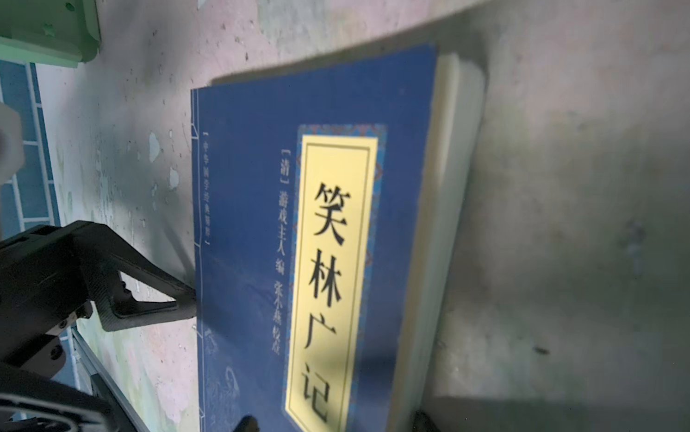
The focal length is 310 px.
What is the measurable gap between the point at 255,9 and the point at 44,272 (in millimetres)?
155

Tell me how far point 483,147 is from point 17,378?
16.3 cm

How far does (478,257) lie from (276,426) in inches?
3.36

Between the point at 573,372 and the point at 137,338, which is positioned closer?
the point at 573,372

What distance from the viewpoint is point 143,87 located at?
8.42 inches

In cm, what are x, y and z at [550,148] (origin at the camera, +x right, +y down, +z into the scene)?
(4.2, -1.3, 6.9)

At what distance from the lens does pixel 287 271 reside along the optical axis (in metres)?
0.096

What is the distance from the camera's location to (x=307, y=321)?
0.292 ft

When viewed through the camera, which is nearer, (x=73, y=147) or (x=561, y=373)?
(x=561, y=373)

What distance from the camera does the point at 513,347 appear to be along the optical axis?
74mm

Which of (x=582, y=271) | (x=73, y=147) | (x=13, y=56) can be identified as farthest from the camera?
(x=73, y=147)

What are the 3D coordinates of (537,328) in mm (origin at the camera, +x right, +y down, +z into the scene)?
(43, 24, 71)

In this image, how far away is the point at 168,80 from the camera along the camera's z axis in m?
0.187

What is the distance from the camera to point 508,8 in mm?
74

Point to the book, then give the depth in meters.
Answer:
(253, 202), 0.111 meters

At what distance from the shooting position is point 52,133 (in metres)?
0.473

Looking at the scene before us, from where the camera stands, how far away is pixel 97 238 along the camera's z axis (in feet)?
0.527

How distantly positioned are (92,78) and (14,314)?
241 millimetres
